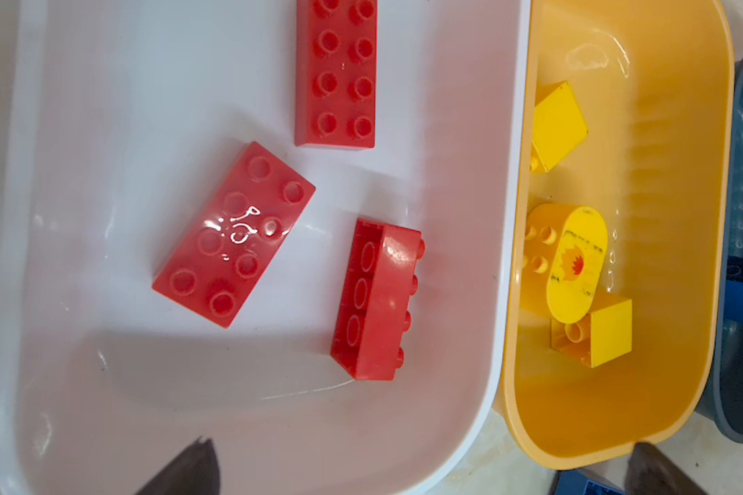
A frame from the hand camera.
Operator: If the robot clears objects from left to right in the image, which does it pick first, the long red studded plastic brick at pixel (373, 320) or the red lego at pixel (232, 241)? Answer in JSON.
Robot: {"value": "the red lego"}
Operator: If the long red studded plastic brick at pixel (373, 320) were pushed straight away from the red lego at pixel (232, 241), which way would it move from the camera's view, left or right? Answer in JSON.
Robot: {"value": "right"}
